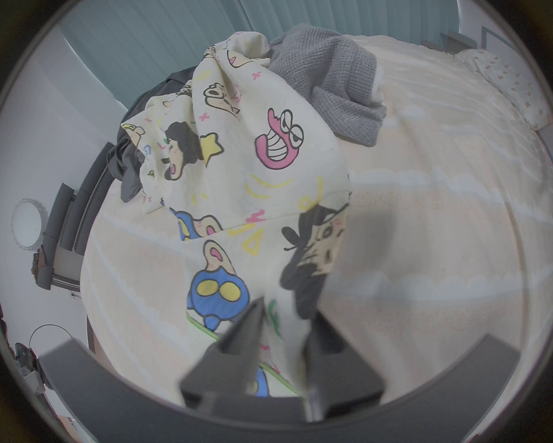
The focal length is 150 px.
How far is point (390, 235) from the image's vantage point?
0.239 feet

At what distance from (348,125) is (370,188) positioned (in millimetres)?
60

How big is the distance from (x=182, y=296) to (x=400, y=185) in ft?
0.584

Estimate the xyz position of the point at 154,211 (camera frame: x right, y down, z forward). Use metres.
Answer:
(-0.152, -0.013, 0.154)

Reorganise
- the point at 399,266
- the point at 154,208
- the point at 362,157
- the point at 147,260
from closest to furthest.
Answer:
the point at 399,266, the point at 362,157, the point at 147,260, the point at 154,208

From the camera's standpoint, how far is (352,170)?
0.096 metres

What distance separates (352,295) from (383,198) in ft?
0.204

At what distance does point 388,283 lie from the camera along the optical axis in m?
0.064

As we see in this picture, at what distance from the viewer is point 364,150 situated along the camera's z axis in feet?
0.328

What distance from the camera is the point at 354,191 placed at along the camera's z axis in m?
0.090

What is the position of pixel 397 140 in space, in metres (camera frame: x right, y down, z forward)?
(0.102, -0.068, 0.094)

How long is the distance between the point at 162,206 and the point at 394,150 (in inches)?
9.53

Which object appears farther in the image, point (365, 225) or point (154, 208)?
point (154, 208)

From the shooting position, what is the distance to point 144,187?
0.152 meters

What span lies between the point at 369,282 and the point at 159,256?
17.1 cm

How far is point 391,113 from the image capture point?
104 mm

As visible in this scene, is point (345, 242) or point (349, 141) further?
point (349, 141)

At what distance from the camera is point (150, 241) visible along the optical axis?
13.6cm

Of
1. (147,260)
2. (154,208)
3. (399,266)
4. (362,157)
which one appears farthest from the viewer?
(154,208)

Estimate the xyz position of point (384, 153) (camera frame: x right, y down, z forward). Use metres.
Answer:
(0.085, -0.052, 0.094)

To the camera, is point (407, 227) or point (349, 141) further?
point (349, 141)

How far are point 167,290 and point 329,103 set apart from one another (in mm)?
210

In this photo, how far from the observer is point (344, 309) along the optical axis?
6.6cm
